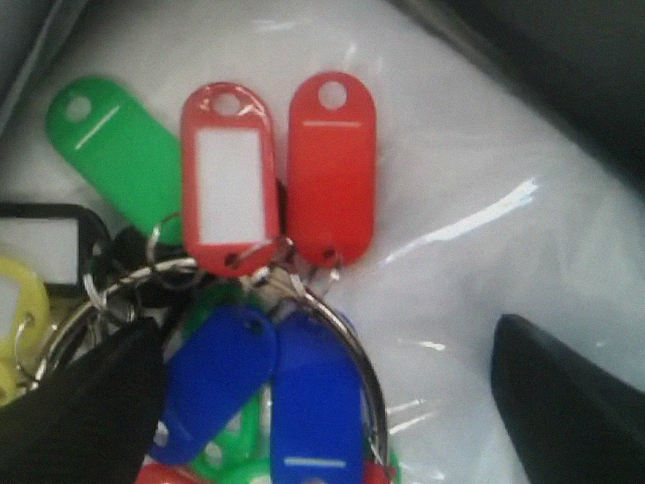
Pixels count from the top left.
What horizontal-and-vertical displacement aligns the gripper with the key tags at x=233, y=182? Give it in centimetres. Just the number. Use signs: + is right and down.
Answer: (-2.0, -4.2)
